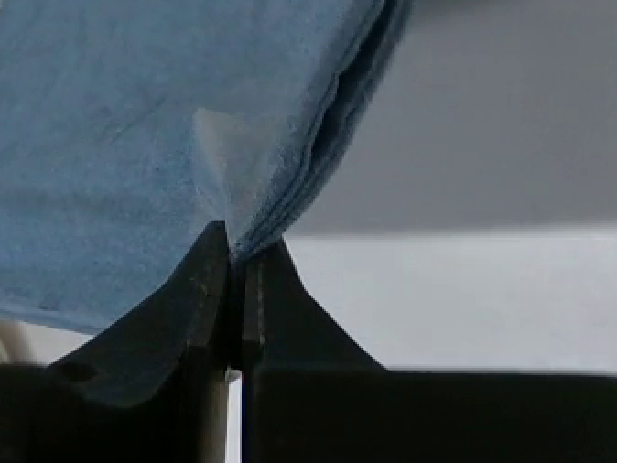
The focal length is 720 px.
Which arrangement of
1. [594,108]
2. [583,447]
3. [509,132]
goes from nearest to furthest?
1. [583,447]
2. [594,108]
3. [509,132]

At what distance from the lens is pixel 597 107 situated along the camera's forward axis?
0.237 m

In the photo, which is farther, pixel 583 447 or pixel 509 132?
pixel 509 132

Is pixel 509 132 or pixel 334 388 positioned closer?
pixel 334 388

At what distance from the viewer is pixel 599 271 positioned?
251 millimetres

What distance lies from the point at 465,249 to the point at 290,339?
209 mm

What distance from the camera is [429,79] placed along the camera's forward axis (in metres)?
0.279

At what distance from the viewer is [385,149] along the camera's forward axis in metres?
0.302

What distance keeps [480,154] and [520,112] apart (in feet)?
0.076

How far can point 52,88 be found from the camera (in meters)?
0.386

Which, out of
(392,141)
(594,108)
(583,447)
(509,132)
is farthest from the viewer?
(392,141)

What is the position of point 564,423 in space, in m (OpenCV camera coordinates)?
(0.011, 0.008, 0.033)

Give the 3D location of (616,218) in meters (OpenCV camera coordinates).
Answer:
(0.101, -0.005, 0.243)

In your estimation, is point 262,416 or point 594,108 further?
point 594,108

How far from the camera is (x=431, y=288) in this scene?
302 mm

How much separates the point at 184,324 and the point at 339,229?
24.1 cm

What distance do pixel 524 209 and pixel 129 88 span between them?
0.195m

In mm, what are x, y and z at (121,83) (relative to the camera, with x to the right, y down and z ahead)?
(-94, -74, 352)

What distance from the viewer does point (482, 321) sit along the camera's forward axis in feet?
0.944

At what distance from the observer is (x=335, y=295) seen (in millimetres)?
340

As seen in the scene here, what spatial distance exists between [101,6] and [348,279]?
0.674ft

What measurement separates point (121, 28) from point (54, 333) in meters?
0.302

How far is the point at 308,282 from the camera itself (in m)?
0.351
